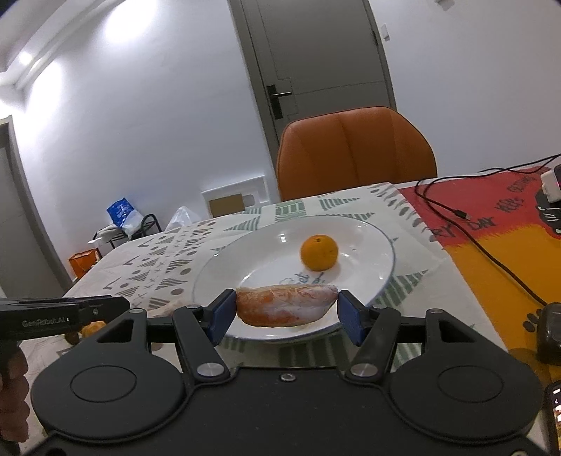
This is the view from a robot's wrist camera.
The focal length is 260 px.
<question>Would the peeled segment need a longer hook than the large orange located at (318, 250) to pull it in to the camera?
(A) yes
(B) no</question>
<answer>B</answer>
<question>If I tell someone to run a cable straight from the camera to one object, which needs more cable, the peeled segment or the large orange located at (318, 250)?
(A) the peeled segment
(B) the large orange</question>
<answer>B</answer>
